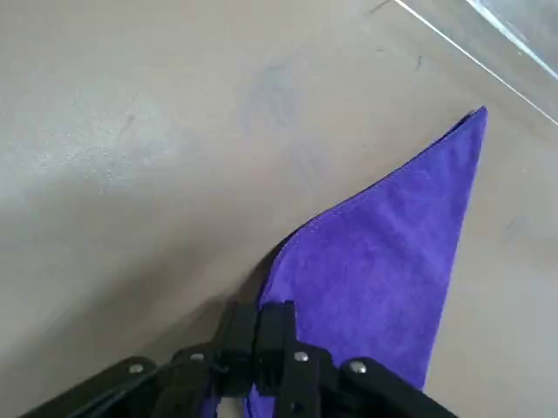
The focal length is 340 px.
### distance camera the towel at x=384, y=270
Approximately 0.243 meters.

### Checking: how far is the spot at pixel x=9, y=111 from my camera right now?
That's 0.153 meters.

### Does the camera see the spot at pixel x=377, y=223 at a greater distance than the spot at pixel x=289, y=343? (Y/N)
Y

